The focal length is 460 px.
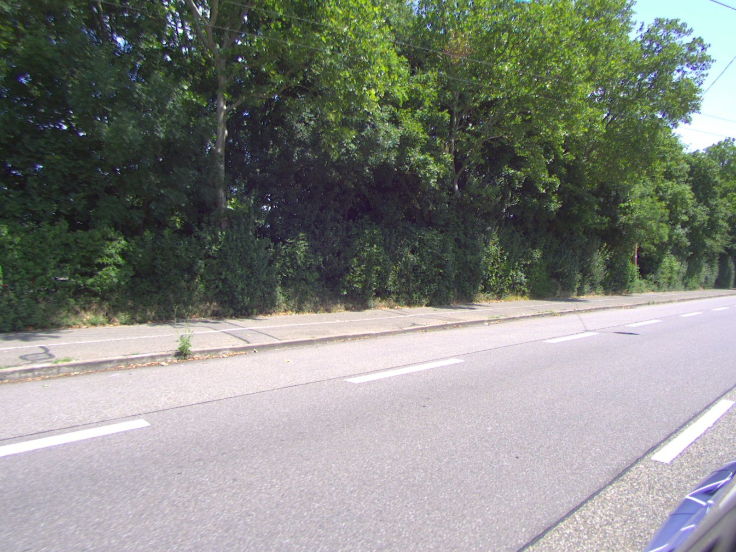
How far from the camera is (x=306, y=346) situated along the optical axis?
9.68m

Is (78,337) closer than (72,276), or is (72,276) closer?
(78,337)

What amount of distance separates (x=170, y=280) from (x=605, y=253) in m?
29.0

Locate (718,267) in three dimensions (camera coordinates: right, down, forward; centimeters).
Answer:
(3897, -94, 5424)

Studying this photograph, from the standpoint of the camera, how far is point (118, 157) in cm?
1010

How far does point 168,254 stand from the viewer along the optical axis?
11334 mm

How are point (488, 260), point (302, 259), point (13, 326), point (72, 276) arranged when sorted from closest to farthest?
point (13, 326) → point (72, 276) → point (302, 259) → point (488, 260)

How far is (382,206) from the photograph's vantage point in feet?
57.3

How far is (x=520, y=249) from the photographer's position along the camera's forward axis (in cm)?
2425

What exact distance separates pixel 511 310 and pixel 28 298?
15.4 meters

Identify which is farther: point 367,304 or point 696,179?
point 696,179

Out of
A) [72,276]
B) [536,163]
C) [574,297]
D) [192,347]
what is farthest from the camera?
[574,297]

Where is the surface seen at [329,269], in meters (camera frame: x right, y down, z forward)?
(-1.32, -0.21, 15.32)

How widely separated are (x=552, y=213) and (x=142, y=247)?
21.0m

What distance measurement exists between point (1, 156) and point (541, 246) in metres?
23.5

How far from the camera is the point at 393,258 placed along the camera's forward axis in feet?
57.4

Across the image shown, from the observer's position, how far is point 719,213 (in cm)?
4670

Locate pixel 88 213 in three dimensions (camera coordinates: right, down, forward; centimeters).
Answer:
(-688, -149, 1075)

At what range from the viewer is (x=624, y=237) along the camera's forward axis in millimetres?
33222

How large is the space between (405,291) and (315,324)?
6879 mm

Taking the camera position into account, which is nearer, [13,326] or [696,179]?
[13,326]

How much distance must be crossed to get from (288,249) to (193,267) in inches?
120

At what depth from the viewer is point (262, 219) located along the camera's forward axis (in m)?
13.8
